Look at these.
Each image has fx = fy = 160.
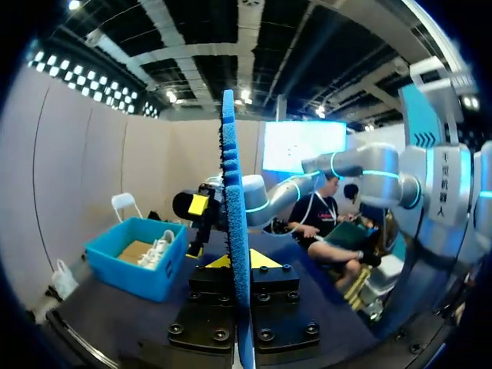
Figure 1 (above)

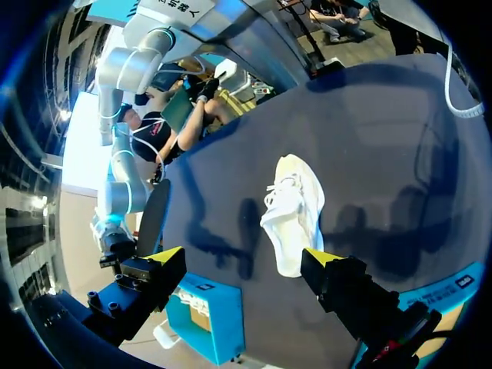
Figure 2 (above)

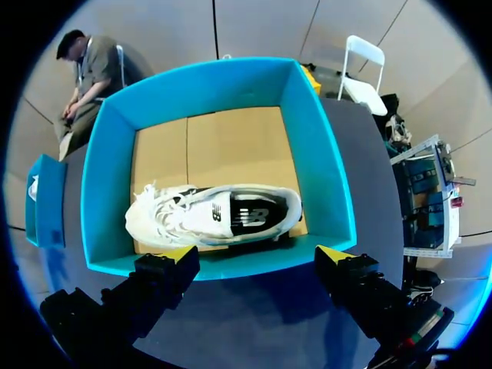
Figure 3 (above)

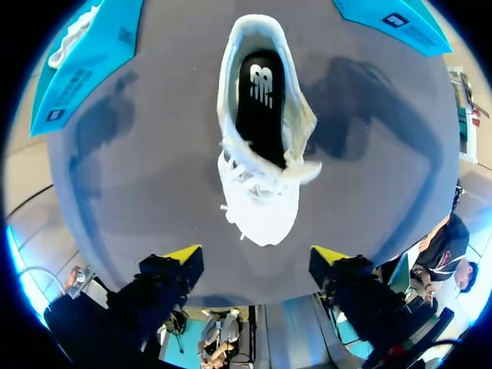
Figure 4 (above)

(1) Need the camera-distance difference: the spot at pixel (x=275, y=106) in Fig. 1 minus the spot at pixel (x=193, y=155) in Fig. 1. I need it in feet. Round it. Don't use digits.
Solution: thirteen feet
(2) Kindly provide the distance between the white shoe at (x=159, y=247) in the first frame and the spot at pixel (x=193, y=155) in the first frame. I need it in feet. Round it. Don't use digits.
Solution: seven feet
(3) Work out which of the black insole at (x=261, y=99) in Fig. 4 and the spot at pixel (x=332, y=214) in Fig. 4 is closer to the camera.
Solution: the black insole at (x=261, y=99) in Fig. 4
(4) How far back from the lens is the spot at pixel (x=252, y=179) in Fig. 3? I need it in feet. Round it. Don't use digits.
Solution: one foot
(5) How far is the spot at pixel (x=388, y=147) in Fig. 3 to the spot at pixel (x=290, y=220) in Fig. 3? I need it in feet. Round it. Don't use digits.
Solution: five feet
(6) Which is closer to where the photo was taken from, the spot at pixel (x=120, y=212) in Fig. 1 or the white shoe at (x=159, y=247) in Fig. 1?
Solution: the white shoe at (x=159, y=247) in Fig. 1
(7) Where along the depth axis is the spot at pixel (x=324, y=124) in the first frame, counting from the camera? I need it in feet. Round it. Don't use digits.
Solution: five feet
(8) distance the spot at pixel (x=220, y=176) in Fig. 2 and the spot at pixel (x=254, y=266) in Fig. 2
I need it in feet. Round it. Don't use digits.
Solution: one foot
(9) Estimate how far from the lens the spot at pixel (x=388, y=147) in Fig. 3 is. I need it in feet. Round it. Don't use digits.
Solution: four feet
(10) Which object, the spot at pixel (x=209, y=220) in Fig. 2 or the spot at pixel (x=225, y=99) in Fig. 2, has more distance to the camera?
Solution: the spot at pixel (x=225, y=99) in Fig. 2
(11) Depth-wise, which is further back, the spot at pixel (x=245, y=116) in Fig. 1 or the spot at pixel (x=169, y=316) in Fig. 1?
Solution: the spot at pixel (x=245, y=116) in Fig. 1
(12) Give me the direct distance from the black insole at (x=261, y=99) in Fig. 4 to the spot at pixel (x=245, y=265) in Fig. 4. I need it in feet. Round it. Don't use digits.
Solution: one foot
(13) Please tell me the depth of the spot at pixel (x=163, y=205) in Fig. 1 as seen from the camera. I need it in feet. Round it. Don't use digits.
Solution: nine feet
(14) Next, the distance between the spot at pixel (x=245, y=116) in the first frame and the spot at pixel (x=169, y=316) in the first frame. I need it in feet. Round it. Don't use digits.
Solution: twenty-four feet
